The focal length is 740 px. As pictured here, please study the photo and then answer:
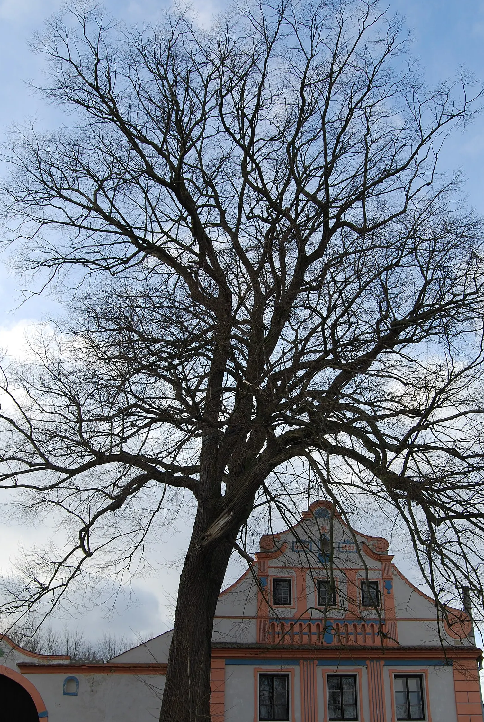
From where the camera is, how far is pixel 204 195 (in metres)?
14.9

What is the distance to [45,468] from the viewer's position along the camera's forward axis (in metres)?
13.2

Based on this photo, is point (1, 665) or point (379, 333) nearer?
point (379, 333)

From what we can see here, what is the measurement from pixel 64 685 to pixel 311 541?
1004cm

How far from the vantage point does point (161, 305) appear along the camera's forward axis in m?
11.2

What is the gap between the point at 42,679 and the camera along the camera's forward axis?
18.4 metres

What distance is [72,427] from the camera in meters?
12.3

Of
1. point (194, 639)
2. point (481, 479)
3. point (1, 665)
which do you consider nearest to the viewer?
point (481, 479)

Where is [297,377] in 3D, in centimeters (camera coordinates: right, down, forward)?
(93, 27, 1244)

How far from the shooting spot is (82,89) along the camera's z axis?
15400 mm

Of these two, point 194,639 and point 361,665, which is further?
point 361,665

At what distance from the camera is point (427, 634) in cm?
2120

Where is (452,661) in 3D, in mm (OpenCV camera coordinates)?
(5933, 8462, 20521)

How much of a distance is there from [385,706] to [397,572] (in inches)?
151

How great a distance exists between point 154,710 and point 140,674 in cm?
93

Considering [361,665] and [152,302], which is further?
[361,665]

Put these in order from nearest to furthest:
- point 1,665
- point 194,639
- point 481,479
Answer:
point 481,479 < point 194,639 < point 1,665

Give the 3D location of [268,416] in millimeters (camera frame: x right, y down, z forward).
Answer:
(404, 830, 11142)

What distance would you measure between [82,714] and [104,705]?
1.84 ft

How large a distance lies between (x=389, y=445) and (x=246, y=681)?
11682mm

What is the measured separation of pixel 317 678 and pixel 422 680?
3.07 m

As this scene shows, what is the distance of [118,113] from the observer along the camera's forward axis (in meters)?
15.2

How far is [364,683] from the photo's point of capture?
800 inches
